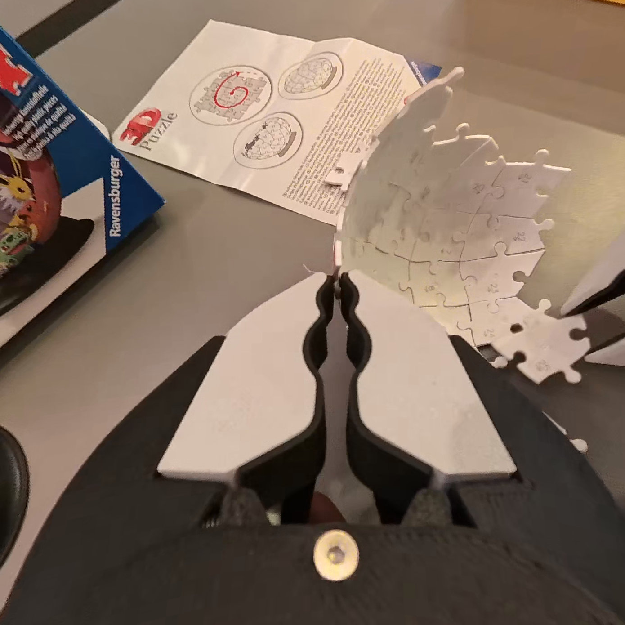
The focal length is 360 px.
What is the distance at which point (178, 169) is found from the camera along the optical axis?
260mm

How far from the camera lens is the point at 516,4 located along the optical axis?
10.22 inches

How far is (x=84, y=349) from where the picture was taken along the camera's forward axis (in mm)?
222

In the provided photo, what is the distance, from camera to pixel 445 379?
0.080 meters

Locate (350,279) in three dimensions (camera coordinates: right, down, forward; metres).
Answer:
(0.013, -0.011, 0.116)

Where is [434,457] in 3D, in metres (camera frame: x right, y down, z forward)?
(0.022, 0.026, 0.064)

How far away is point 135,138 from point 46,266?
126 millimetres

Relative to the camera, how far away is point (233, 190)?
0.246 metres

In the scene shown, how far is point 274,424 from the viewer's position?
0.072 meters

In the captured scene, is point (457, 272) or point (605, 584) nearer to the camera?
point (605, 584)

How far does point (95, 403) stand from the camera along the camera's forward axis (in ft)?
0.685

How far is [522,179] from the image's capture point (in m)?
0.162

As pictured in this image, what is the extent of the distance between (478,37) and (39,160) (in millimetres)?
294

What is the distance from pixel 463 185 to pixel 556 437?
5.29 inches

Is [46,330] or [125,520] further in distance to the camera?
[46,330]

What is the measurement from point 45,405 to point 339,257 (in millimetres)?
195

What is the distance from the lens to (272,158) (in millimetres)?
244

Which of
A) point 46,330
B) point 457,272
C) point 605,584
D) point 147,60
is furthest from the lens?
point 147,60

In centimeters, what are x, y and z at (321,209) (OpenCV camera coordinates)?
(0.7, -6.5, 22.7)

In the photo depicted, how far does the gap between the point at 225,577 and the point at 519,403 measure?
62mm

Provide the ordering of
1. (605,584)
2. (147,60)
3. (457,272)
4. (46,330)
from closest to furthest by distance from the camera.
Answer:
(605,584), (457,272), (46,330), (147,60)

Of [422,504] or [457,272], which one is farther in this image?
[457,272]

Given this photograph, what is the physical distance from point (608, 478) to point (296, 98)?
28.7 cm
